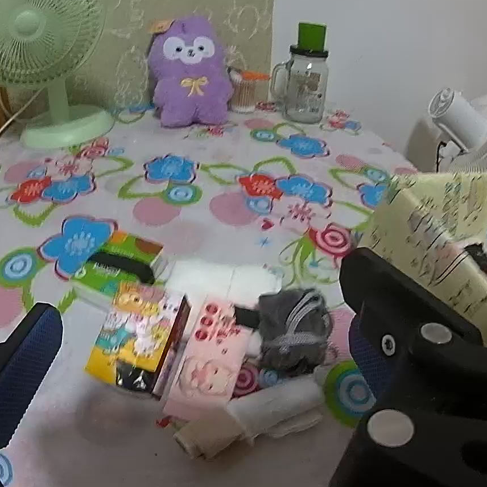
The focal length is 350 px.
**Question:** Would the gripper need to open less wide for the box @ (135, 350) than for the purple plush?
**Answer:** Yes.

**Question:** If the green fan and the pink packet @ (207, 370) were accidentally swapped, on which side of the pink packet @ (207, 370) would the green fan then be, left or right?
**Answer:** Right.

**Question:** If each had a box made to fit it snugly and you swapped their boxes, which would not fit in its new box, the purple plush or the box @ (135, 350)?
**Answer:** The purple plush.

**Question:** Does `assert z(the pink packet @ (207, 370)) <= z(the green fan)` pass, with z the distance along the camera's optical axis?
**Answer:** Yes.

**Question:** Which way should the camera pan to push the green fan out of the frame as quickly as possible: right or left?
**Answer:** Right.

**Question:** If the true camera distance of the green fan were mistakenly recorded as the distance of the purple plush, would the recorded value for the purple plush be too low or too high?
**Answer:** Too low.

